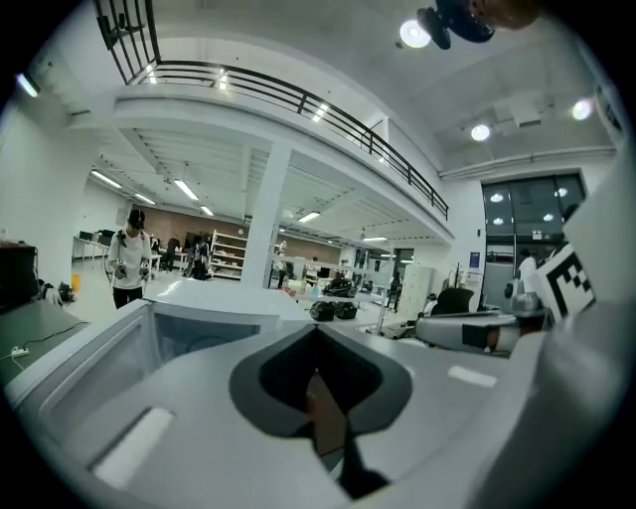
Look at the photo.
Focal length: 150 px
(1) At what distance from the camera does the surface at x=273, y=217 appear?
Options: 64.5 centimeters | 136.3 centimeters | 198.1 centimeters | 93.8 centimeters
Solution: 136.3 centimeters
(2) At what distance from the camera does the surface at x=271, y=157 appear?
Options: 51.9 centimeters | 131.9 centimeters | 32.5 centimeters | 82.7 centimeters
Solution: 131.9 centimeters
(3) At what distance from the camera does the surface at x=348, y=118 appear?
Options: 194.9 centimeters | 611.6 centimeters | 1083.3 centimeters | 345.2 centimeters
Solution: 194.9 centimeters
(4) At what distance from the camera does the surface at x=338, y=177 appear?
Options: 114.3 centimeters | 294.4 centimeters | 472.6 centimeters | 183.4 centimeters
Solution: 183.4 centimeters
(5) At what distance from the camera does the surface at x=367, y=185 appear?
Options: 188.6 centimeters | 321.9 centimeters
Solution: 188.6 centimeters
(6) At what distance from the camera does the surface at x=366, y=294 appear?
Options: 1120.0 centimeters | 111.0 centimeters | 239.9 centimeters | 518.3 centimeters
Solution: 239.9 centimeters
